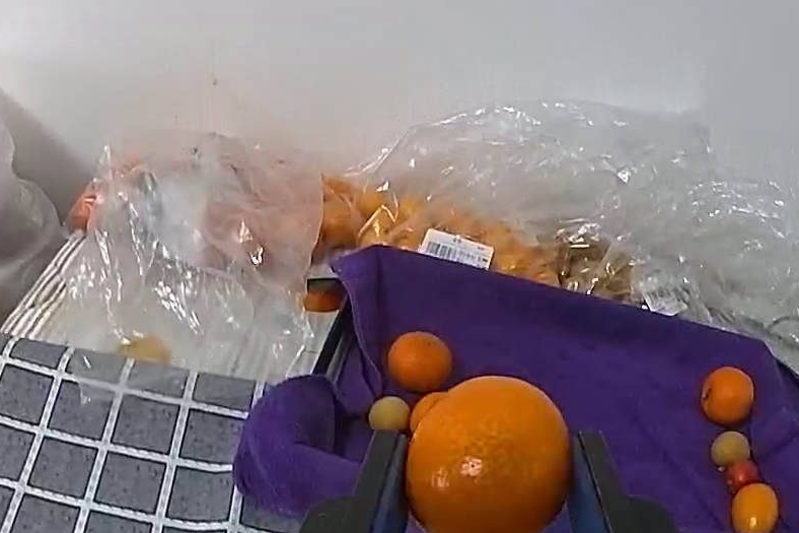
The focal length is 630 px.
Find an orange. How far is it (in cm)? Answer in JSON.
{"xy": [488, 462], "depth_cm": 10.3}
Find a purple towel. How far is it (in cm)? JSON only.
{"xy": [624, 371], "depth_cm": 45.8}
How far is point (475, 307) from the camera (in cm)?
46.1
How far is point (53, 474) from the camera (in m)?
0.268
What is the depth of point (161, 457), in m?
0.303
